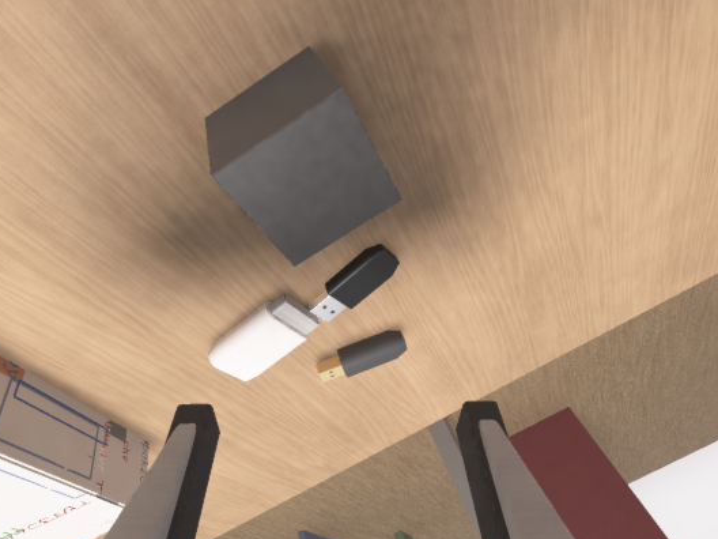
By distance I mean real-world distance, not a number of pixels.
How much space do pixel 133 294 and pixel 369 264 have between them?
0.089 meters

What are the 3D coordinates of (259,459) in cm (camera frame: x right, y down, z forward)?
(-6.0, 11.4, 26.0)

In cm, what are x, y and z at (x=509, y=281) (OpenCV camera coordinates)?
(7.6, 0.6, 22.1)

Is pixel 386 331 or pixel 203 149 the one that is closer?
pixel 203 149

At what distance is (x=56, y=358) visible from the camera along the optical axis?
0.167 meters

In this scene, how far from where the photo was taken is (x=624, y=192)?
0.671ft

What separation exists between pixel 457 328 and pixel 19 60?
20.5 cm

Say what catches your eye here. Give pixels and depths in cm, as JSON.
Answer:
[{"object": "cube", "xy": [298, 158], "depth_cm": 10.5}, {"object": "plug", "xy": [363, 355], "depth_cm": 20.7}]

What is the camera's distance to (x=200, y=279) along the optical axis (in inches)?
6.44

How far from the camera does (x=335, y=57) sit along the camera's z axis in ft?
0.419

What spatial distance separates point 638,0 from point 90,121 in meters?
0.175

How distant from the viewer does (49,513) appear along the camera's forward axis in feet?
0.557

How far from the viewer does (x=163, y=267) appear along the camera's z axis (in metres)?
0.155

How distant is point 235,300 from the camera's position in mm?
175

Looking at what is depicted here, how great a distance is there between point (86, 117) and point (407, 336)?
16.6 centimetres

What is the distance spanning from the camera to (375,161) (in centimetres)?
11.2
